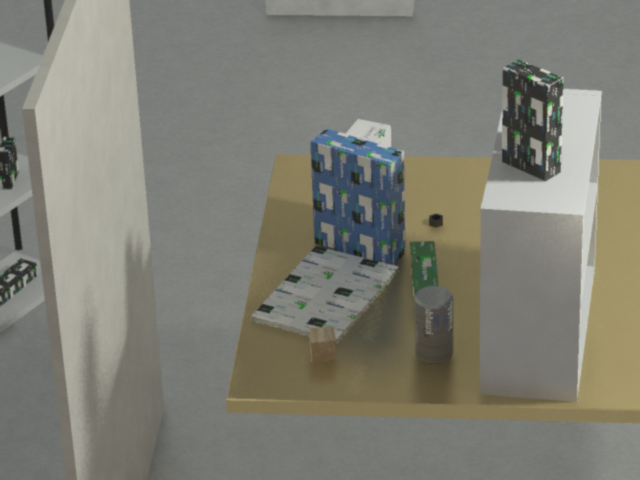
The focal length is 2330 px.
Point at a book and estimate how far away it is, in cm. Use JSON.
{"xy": [325, 293], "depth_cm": 414.6}
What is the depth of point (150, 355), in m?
4.767
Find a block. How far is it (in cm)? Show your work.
Pixel: (322, 344)
Opposite edges: (321, 327), (324, 361)
Size in pixels = √((324 − 321)² + (361 − 327)²) = 34 px
Real size ≈ 5.8 cm
Distance = focal length × real size / size in pixels = 2330 × 5.8 / 34 = 397.5 cm
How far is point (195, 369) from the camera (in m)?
5.069
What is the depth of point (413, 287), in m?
4.127
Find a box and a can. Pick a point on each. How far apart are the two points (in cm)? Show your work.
Box: at (532, 119), depth ≈ 372.1 cm
Can: at (433, 324), depth ≈ 392.3 cm
Difference across the image ≈ 36.7 cm
Depth difference = 392.3 − 372.1 = 20.2 cm
Distance = √(difference across the image² + depth difference²) = √(36.7² + 20.2²) = 41.9 cm
